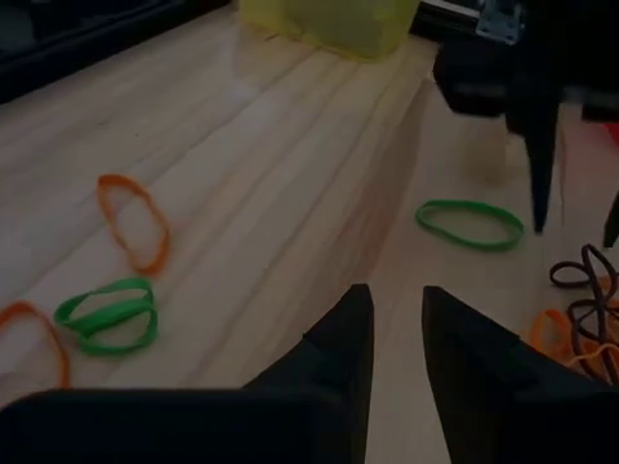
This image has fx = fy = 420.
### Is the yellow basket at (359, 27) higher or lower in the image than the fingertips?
higher

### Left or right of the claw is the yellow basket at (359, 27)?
left

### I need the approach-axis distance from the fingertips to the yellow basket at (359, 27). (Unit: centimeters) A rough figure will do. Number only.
36

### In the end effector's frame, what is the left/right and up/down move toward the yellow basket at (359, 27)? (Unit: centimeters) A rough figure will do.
2 to the left, 11 up

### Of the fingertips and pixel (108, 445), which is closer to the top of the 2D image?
the fingertips

